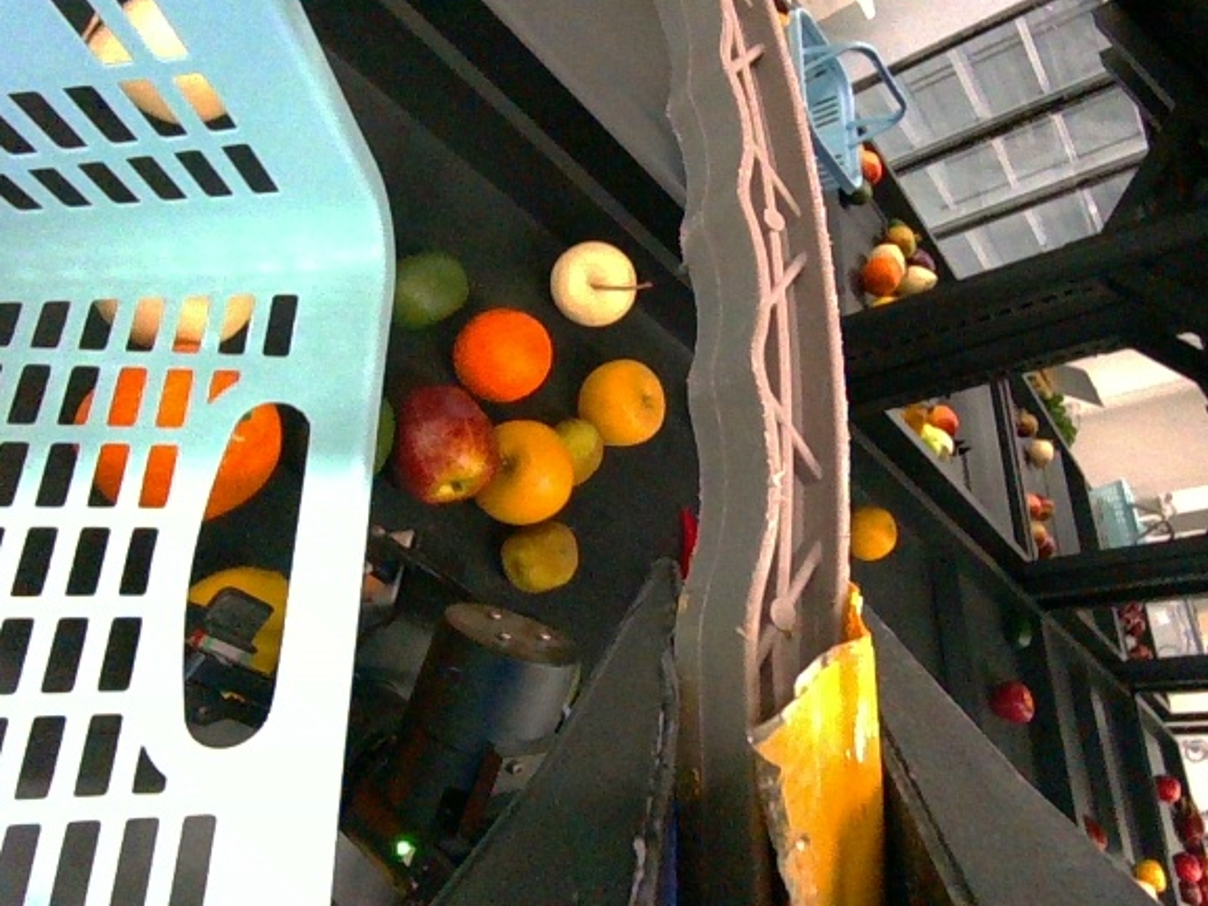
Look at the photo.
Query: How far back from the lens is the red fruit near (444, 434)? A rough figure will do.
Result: The red fruit near (444, 434) has a depth from the camera of 59 cm.
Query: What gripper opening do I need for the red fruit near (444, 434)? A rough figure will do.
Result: From the image, the width of the red fruit near (444, 434) is estimated at 7 cm.
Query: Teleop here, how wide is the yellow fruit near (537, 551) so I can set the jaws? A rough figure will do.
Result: A grasp on the yellow fruit near (537, 551) requires a jaw opening of about 6 cm.
